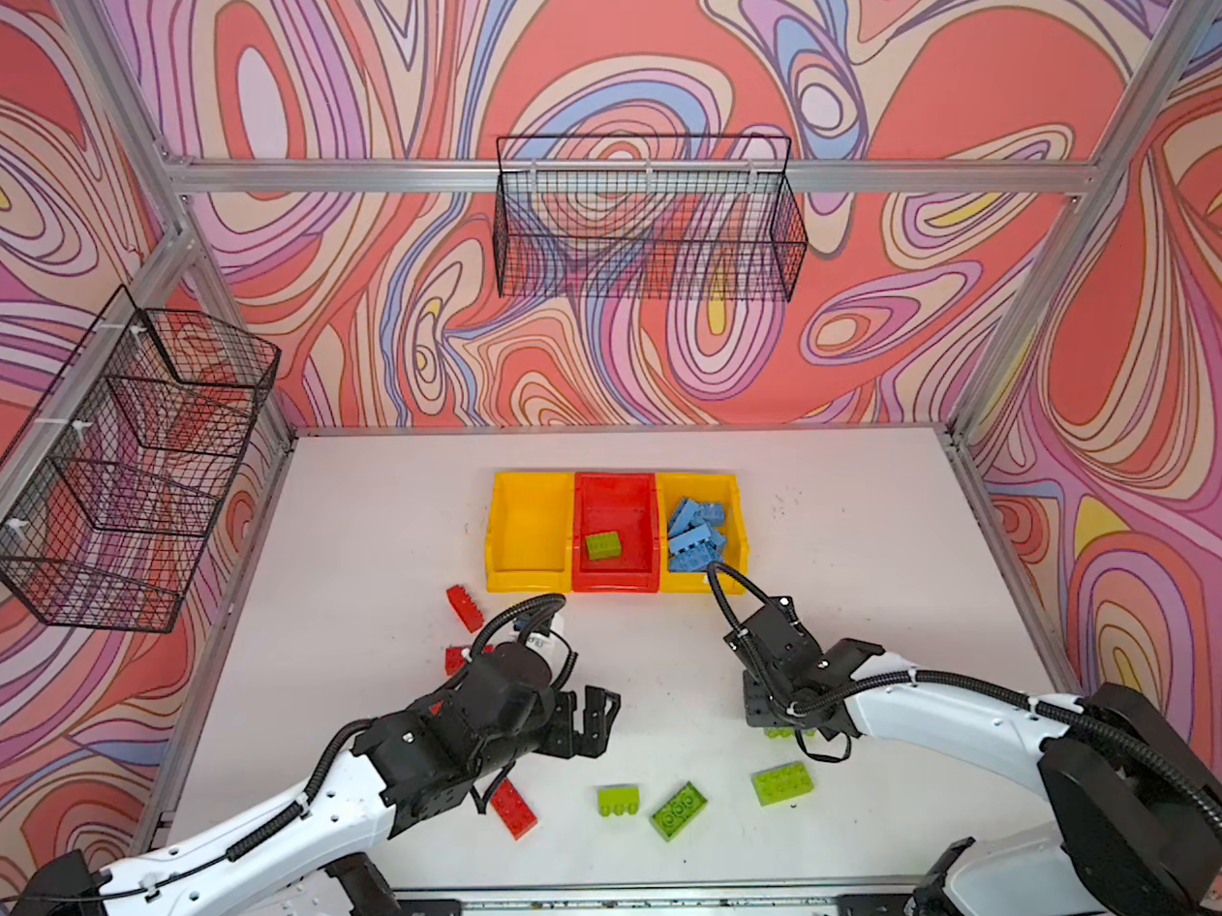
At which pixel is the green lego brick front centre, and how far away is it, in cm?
(684, 809), 81.8 cm
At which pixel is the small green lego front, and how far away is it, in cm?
(610, 802), 81.9 cm
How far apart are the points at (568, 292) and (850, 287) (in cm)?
43.0
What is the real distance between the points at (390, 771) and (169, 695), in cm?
57.8
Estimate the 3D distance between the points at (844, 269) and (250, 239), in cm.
86.7
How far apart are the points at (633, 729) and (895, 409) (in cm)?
76.8
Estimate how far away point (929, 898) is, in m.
0.66
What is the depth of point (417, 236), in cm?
101.9
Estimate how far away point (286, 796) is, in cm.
50.5
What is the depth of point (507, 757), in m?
0.64
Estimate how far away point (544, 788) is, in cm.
84.6
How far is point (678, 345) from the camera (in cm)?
117.0
